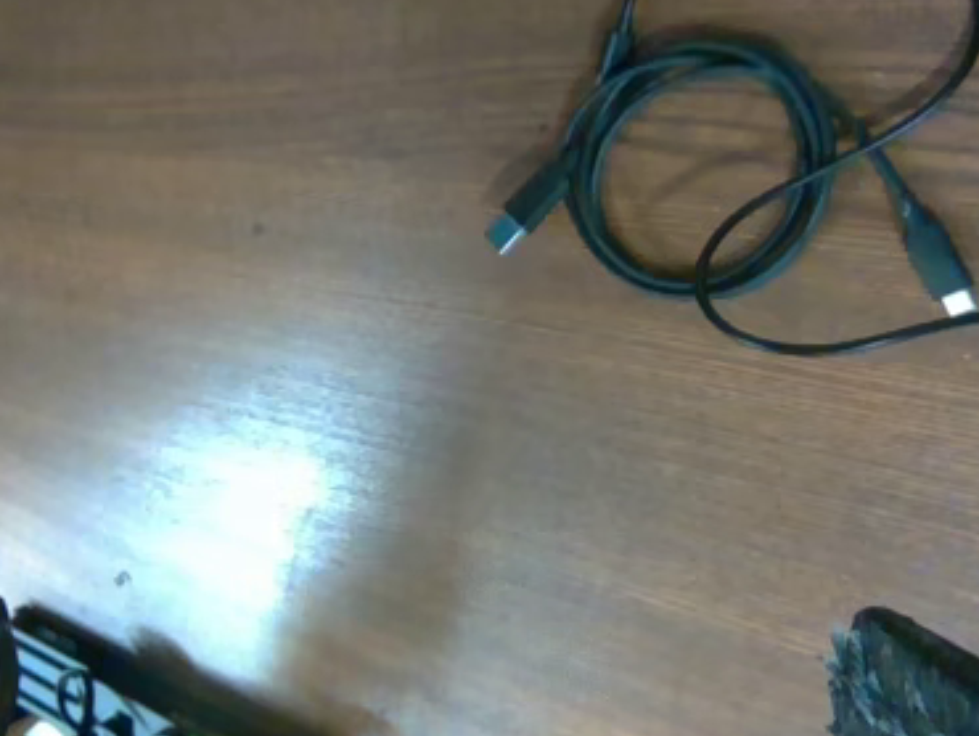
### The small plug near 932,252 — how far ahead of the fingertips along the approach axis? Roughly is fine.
approximately 7 in

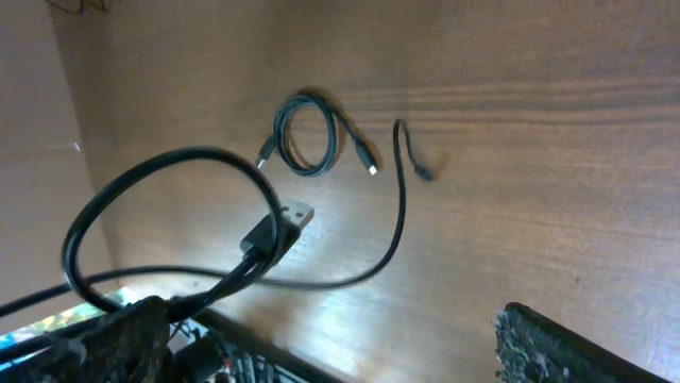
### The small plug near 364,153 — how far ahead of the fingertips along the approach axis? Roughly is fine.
approximately 10 in

